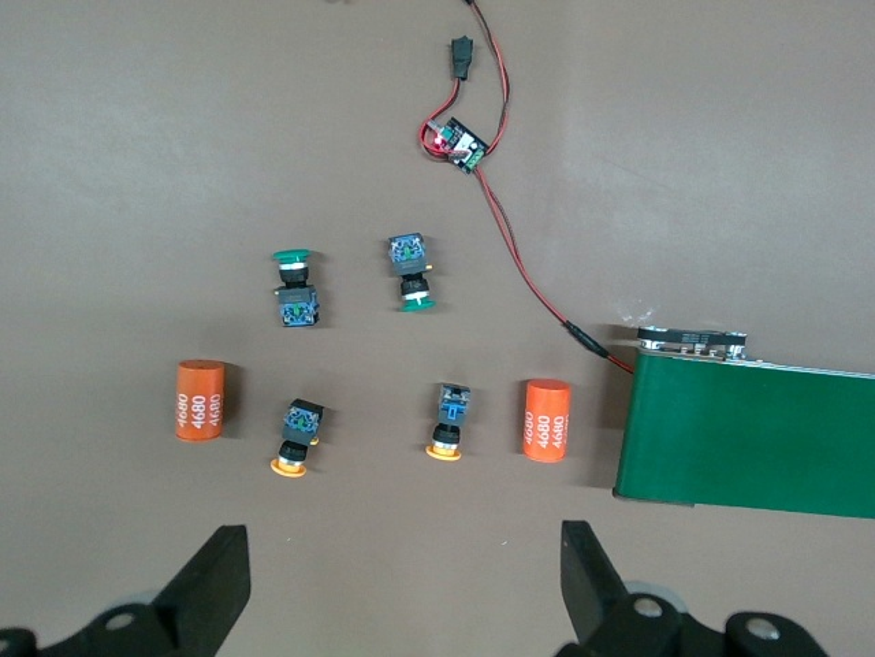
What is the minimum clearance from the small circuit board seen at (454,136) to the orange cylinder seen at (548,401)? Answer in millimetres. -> 224
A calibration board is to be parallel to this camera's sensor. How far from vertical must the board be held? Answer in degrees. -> 81
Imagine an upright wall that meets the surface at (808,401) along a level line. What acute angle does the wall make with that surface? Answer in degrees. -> 89
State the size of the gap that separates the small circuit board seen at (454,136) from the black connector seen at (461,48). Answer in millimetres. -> 37
